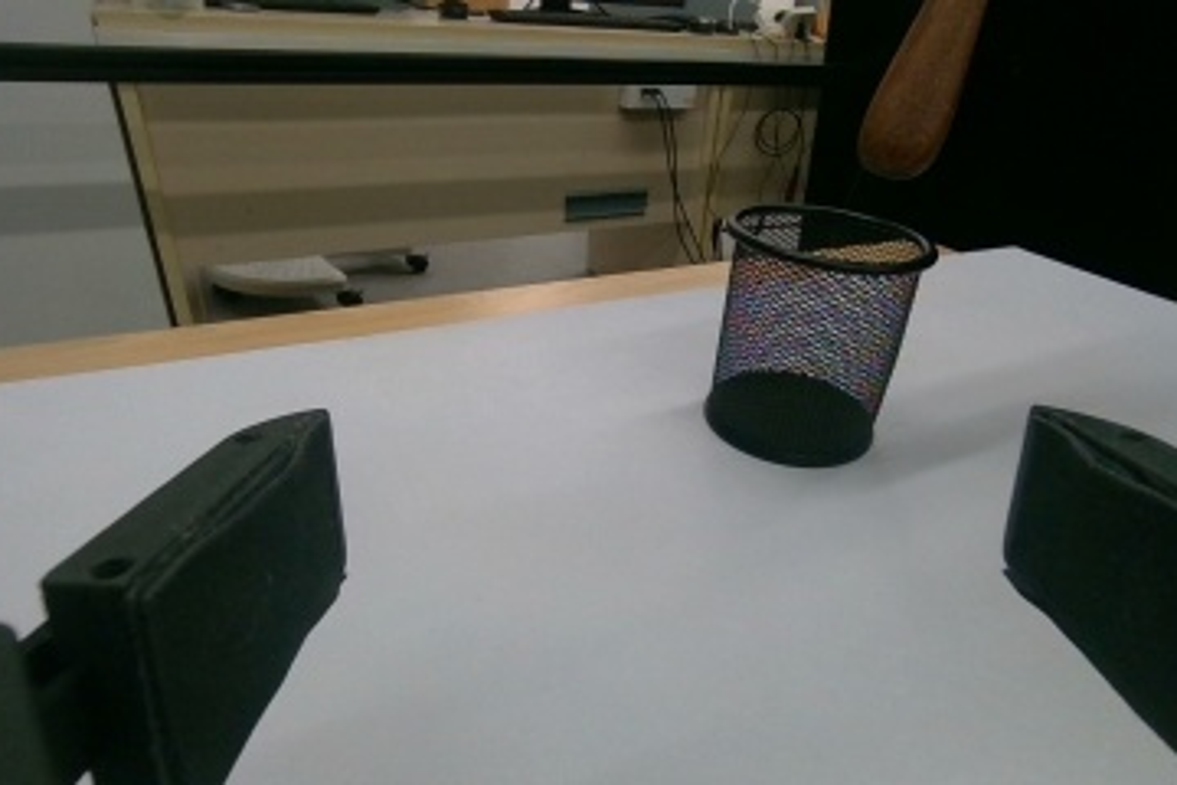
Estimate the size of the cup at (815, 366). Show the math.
Physical span ≈ 12.4 cm
Endpoints: (801, 466), (837, 210)
Span in pixels = √((837 − 801)² + (466 − 210)²) = 259 px
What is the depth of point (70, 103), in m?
1.080
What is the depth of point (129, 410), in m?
0.331
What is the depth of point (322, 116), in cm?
127.9
